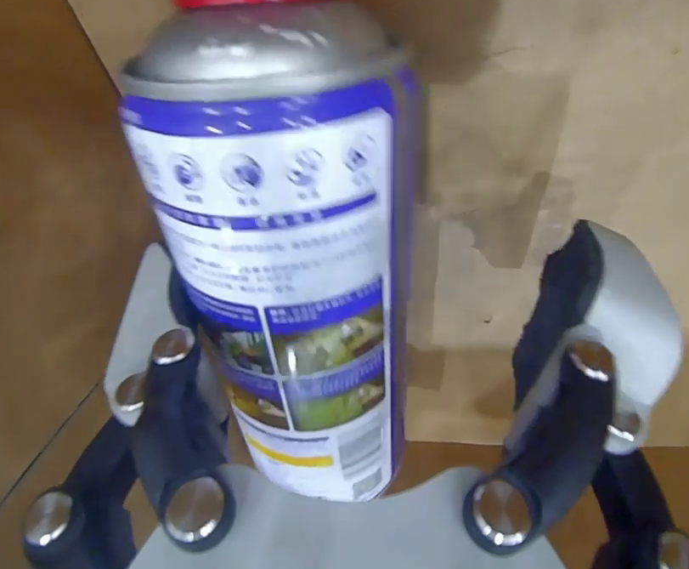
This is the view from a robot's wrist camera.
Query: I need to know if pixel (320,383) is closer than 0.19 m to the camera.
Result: yes
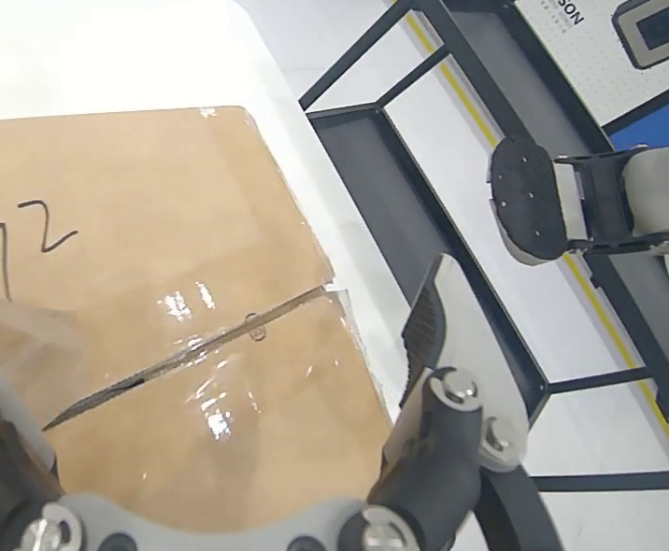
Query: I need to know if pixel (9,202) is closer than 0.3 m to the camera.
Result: yes
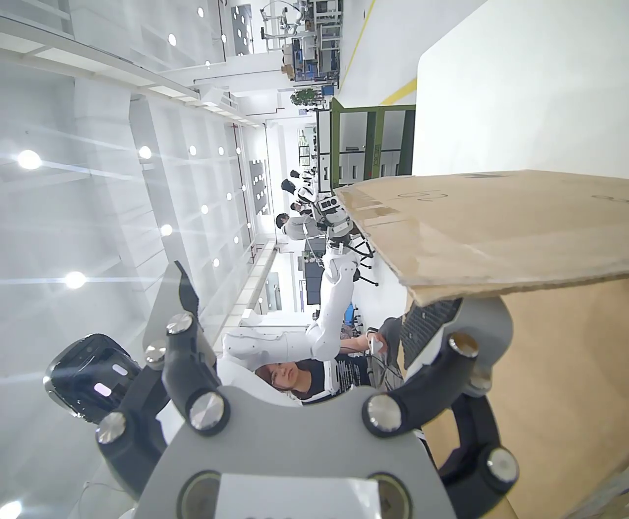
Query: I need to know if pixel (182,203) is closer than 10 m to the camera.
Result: yes
